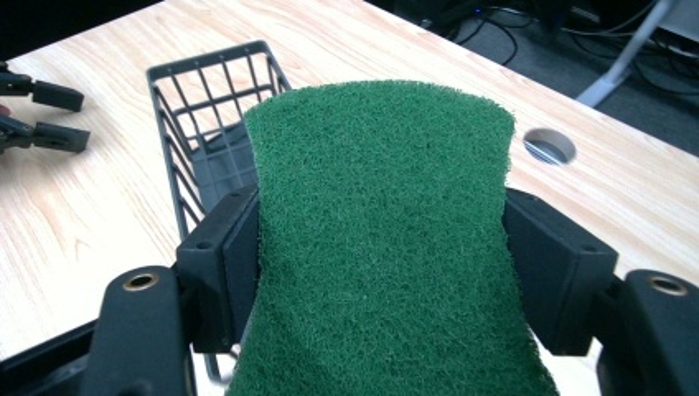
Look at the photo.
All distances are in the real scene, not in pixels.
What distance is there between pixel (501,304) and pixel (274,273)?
around 5.0 cm
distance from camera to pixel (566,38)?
around 162.9 cm
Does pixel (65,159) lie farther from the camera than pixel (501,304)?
yep
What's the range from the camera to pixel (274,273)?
around 8.0 cm
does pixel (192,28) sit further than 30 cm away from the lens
yep
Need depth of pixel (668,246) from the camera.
around 28.8 cm
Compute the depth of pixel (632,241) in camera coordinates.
around 29.1 cm
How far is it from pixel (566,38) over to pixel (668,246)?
around 171.2 cm
